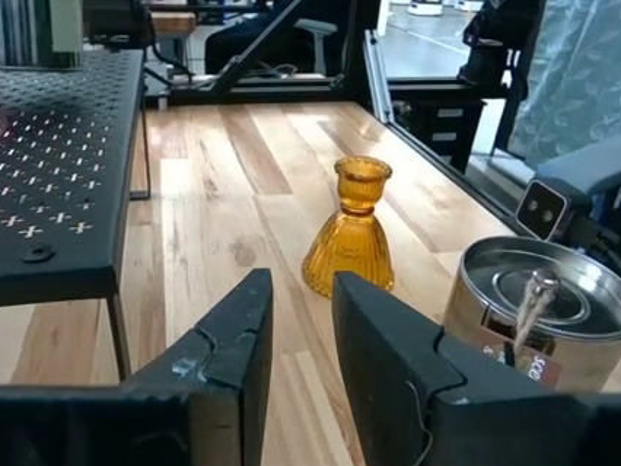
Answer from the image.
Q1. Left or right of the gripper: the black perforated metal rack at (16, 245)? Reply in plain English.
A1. For alignment with the black perforated metal rack at (16, 245), the direction of travel is left.

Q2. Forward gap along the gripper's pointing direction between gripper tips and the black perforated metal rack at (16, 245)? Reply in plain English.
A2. Along the gripper's pointing direction, the black perforated metal rack at (16, 245) lies ahead of the fingertips by 1.7 in.

